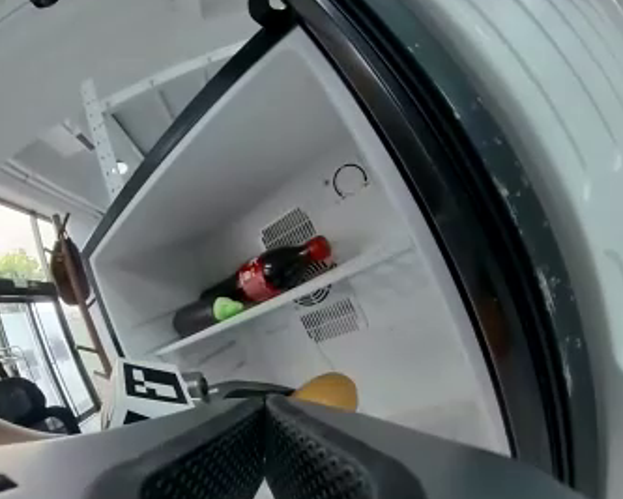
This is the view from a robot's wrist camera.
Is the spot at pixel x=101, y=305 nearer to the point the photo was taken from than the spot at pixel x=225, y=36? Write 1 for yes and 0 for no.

1

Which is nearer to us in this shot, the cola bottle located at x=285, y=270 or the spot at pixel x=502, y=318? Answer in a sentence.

It's the spot at pixel x=502, y=318.

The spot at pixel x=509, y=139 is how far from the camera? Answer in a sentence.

I'd say 3.9 inches.

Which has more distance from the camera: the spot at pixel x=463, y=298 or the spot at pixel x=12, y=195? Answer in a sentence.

It's the spot at pixel x=12, y=195.

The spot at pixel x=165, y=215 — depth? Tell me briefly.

Roughly 12.4 inches.

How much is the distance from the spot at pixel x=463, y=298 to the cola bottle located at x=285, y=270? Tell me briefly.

About 9.2 inches apart.

